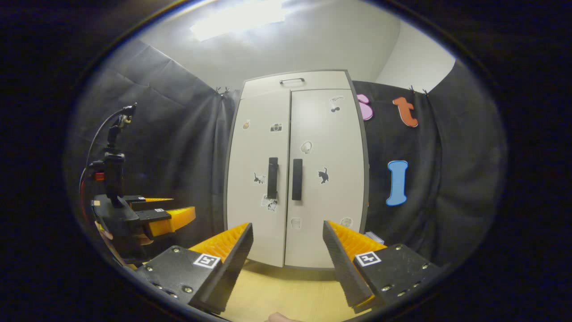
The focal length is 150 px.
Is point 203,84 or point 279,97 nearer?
point 279,97

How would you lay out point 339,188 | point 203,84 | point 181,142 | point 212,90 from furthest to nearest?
point 212,90
point 203,84
point 181,142
point 339,188

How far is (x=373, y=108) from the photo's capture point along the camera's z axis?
789 millimetres

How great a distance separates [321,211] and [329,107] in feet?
1.45

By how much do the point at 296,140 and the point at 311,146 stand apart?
62 mm

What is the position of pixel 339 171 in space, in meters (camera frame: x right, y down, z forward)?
(0.177, 0.025, 0.461)

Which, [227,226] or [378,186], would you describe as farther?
[378,186]

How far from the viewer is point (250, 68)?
1.66 m

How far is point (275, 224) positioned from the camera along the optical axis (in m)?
0.46

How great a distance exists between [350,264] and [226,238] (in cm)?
10.3

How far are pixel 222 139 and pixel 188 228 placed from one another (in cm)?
79.9

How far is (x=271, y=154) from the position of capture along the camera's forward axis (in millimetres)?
509

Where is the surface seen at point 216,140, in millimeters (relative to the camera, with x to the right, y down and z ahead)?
(-558, -215, 1029)

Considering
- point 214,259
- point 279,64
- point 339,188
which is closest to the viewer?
point 214,259

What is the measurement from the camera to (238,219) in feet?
1.66

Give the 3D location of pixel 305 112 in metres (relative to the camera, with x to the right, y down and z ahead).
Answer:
(0.075, -0.232, 0.528)

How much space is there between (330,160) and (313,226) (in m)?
0.26

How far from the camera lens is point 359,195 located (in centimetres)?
43.1

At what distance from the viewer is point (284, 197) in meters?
0.47

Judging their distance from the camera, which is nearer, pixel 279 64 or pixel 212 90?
pixel 212 90

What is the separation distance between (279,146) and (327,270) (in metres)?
0.58

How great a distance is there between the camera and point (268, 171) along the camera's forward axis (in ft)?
1.57

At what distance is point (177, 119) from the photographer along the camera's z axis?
0.65 m
